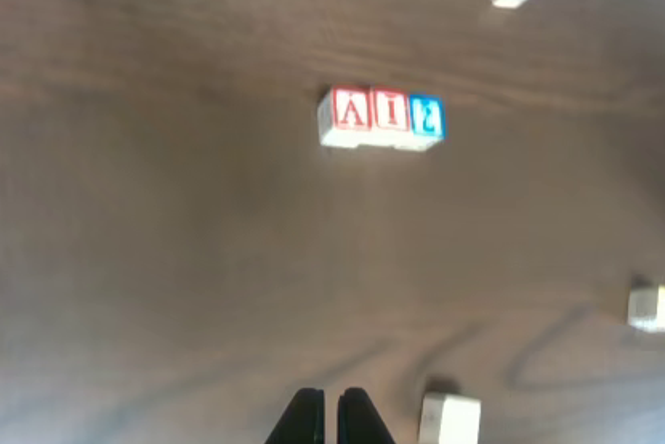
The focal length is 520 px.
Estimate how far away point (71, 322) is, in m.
0.300
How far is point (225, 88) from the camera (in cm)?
36.5
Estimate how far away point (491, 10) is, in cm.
48.0
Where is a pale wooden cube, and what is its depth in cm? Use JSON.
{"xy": [449, 419], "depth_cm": 34.4}
